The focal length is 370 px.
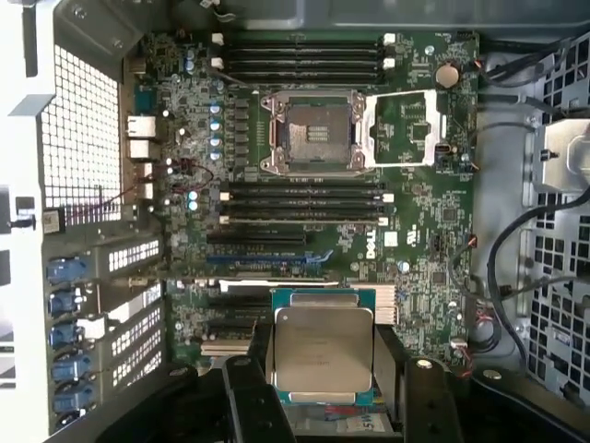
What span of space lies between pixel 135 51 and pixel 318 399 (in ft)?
1.000

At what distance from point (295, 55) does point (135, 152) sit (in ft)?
0.534

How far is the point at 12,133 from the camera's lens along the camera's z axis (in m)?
0.183

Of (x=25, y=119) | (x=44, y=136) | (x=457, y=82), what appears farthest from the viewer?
(x=457, y=82)

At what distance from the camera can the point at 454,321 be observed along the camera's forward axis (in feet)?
1.121

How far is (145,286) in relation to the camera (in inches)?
11.94

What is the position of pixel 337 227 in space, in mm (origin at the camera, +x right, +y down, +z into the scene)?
(39, 1, 336)

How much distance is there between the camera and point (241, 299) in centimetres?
34.1

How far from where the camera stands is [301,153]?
329 mm

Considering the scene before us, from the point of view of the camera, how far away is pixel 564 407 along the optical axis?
9.0 centimetres

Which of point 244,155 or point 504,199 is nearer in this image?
point 244,155

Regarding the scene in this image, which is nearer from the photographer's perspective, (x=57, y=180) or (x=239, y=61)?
(x=57, y=180)

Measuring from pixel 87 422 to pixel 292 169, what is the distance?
0.892 feet

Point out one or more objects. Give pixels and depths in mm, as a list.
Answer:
- cpu [323,349]: 159 mm

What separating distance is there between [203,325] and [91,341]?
0.119 meters

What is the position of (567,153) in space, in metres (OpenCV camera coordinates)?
(0.186, -0.050, 0.248)

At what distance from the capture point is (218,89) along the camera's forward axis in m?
0.327

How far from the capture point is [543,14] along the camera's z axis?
0.298 metres
